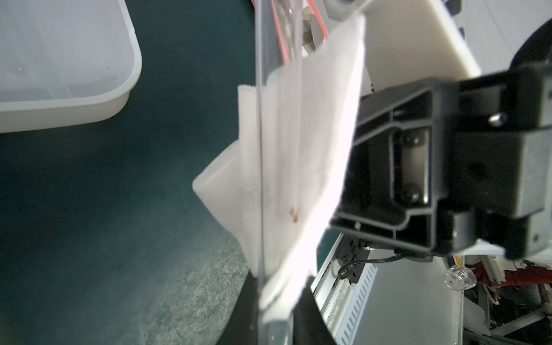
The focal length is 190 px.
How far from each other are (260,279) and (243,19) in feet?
1.33

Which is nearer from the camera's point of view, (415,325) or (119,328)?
(119,328)

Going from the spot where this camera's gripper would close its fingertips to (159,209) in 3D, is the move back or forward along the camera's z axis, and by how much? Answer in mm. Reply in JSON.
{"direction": "forward", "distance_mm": 118}

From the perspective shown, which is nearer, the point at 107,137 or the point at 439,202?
the point at 439,202

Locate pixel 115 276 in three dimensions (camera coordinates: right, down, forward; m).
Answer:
(-0.148, 0.096, 0.181)

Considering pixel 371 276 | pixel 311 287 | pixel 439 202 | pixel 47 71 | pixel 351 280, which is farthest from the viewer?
pixel 371 276

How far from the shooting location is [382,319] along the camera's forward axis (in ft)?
1.28

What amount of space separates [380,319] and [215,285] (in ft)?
1.19

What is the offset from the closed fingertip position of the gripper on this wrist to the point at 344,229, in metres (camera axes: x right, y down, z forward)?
(0.032, -0.024, -0.009)

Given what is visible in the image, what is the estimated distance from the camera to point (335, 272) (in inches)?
13.66

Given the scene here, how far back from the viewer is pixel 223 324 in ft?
0.74

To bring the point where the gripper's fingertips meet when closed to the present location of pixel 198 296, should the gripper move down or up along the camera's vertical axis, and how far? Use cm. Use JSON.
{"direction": "down", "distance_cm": 8.6}

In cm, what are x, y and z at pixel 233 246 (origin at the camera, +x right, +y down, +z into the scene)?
(-5.1, 9.7, 25.2)

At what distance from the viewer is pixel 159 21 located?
0.26m

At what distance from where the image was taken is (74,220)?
0.568 feet

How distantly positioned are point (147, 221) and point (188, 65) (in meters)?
0.20

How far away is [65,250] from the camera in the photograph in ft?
0.55

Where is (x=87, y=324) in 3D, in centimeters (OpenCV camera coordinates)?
(-15.8, 12.6, 16.5)

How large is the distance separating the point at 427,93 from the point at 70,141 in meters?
0.28

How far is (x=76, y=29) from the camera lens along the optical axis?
0.20 meters

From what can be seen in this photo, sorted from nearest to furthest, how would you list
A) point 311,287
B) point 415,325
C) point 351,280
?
point 311,287 → point 351,280 → point 415,325

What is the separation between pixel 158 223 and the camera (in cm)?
21.0

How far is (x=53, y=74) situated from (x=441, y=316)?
3.034 ft

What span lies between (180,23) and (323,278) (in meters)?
0.43

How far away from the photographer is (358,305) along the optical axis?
360mm

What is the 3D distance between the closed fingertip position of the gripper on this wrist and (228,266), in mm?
171

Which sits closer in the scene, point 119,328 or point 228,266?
point 119,328
